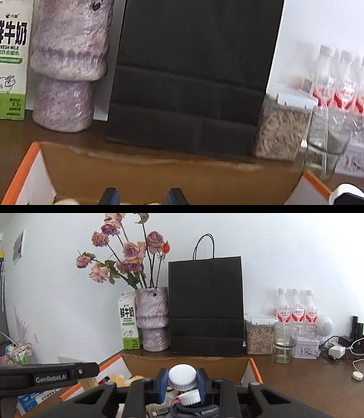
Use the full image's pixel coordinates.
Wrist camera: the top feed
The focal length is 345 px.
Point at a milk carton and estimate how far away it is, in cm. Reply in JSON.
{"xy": [9, 54], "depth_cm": 54.5}
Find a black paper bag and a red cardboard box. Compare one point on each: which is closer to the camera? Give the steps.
Black paper bag: at (195, 47), depth ~ 54.0 cm
Red cardboard box: at (170, 176), depth ~ 38.1 cm
Compare the depths: 38.1 < 54.0
Answer: red cardboard box
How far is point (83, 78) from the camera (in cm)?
54.0
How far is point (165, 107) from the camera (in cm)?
56.2
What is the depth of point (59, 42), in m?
0.513
